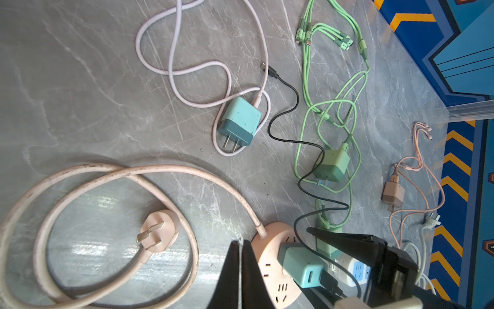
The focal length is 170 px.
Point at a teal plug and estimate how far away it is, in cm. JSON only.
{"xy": [240, 118], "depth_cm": 20.7}
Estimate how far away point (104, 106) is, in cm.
16.9
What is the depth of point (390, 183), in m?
0.405
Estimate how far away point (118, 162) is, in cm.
17.5
